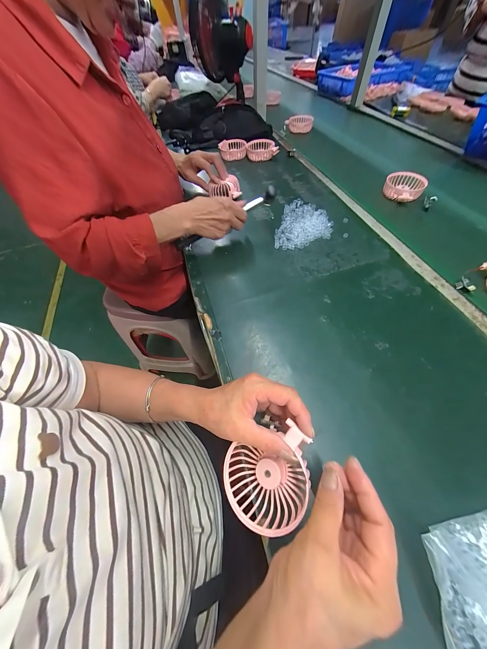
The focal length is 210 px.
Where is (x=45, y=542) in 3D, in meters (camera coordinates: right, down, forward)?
(-0.128, 0.141, 0.137)

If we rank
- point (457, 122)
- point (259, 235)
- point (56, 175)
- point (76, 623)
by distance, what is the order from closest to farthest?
point (76, 623) → point (56, 175) → point (259, 235) → point (457, 122)

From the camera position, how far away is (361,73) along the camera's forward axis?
0.929m

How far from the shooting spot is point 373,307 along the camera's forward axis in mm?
365

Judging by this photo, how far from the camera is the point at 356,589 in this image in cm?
13.5

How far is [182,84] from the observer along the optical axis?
4.929 ft

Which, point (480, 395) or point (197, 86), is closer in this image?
point (480, 395)

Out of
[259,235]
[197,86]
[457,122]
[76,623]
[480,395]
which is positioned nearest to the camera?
[76,623]

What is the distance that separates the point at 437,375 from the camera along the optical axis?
11.70 inches

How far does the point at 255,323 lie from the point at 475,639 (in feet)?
1.234

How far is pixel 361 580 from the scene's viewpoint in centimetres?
13.8

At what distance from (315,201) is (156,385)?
575 mm

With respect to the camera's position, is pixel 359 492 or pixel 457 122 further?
pixel 457 122

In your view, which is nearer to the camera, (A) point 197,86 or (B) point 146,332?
(B) point 146,332

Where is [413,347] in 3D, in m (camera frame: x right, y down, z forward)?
(0.255, 0.035, 0.319)

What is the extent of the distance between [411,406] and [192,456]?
32.2 centimetres

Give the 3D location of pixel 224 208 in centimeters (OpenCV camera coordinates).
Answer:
(-3.7, -22.1, 40.7)

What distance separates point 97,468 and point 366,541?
0.704ft

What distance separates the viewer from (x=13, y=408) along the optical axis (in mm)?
163

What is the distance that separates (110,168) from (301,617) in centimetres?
57.6

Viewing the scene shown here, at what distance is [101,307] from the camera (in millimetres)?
1304

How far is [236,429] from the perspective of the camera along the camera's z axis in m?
0.211

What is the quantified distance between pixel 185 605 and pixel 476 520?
0.303 metres
